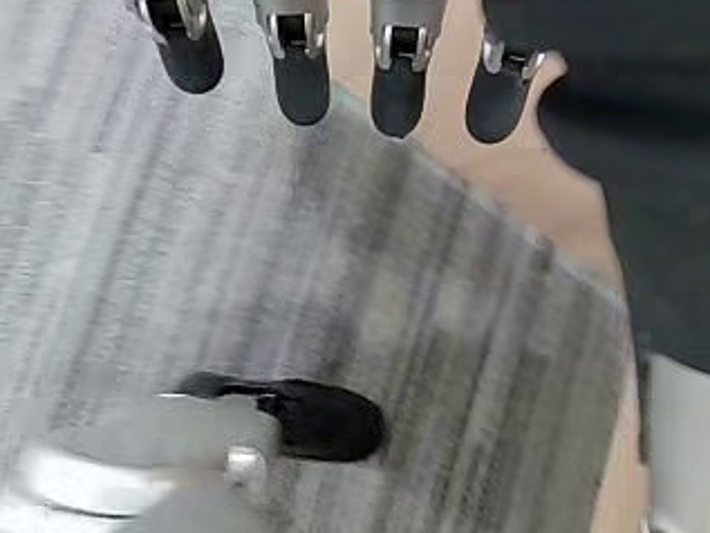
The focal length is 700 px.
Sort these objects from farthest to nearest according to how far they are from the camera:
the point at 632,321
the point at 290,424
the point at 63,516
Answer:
1. the point at 290,424
2. the point at 63,516
3. the point at 632,321

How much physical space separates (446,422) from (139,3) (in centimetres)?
56.2

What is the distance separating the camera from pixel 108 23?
0.637m

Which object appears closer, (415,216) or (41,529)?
(41,529)

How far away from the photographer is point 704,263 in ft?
0.207

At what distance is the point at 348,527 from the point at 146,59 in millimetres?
460

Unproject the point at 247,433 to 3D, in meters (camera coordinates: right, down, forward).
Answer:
(-0.061, 0.095, 0.393)

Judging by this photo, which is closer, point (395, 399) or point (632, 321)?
point (632, 321)

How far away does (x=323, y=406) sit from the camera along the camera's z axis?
0.614 metres

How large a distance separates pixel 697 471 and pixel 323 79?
0.148 metres

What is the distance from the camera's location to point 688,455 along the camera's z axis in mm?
76

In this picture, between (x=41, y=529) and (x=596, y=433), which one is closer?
(x=41, y=529)

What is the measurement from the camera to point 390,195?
2.194ft

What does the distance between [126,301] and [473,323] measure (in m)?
0.320

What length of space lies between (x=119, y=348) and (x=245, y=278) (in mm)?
124

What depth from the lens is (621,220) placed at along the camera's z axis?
0.227ft

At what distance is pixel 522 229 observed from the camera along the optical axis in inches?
27.19

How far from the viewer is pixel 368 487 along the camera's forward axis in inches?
24.96

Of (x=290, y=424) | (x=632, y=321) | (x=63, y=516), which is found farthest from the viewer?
(x=290, y=424)

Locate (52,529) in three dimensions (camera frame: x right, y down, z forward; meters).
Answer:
(-0.124, 0.108, 0.283)

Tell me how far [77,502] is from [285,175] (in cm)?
41.3

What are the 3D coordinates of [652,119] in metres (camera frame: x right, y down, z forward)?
(0.025, -0.012, 0.061)

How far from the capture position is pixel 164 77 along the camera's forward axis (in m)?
0.641
